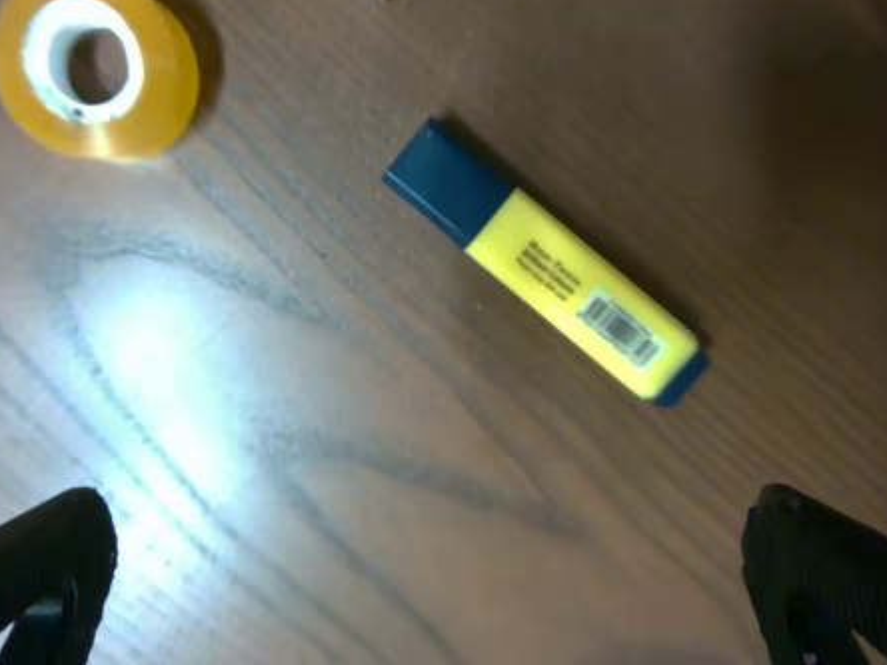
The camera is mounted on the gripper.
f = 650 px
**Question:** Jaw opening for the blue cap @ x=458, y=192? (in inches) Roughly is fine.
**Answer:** 1

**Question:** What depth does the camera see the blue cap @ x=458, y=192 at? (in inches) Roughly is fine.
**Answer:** 8

